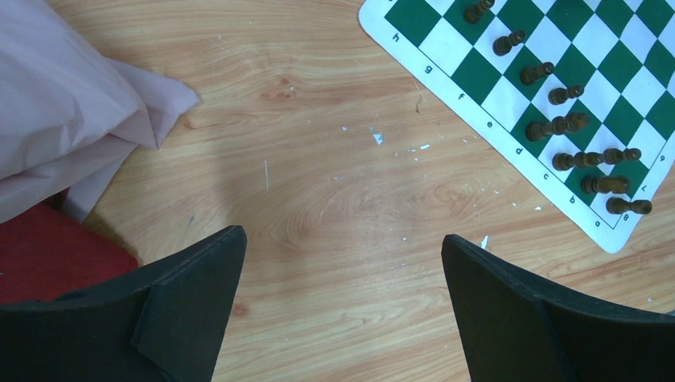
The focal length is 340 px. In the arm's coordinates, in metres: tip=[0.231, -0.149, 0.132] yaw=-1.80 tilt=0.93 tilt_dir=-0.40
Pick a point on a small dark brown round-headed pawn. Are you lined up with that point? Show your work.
Small dark brown round-headed pawn: pixel (470, 16)
Going straight down, the gripper lands at: (308, 223)
Error right in the picture: about 0.133 m
Error up in the picture: about 0.180 m
Picture right, in the arm's axes = (cos(yaw), sin(yaw)) = (cos(-1.80), sin(-1.80)) = (-0.227, -0.974)
Picture up, in the arm's axes = (-sin(yaw), cos(yaw)) = (0.974, -0.227)
Move = error right * picture right + error up * picture up = 0.133 * (-0.227, -0.974) + 0.180 * (0.974, -0.227) = (0.145, -0.170) m
New position = tip + move = (0.231, -0.149) + (0.145, -0.170) = (0.376, -0.319) m
Length of the move = sqrt(0.145^2 + (-0.170)^2) = 0.223 m
Lined up (within 0.02 m)? 0.223 >= 0.02, so no
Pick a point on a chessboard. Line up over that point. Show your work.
Chessboard: pixel (603, 39)
Going straight down, the gripper lands at: (308, 223)
Error right in the picture: about 0.282 m
Error up in the picture: about 0.182 m
Picture right, in the arm's axes = (cos(yaw), sin(yaw)) = (cos(-1.80), sin(-1.80)) = (-0.227, -0.974)
Picture up, in the arm's axes = (-sin(yaw), cos(yaw)) = (0.974, -0.227)
Move = error right * picture right + error up * picture up = 0.282 * (-0.227, -0.974) + 0.182 * (0.974, -0.227) = (0.113, -0.316) m
New position = tip + move = (0.231, -0.149) + (0.113, -0.316) = (0.344, -0.465) m
Length of the move = sqrt(0.113^2 + (-0.316)^2) = 0.336 m
Lined up to begin with (within 0.02 m)? 0.336 >= 0.02, so no
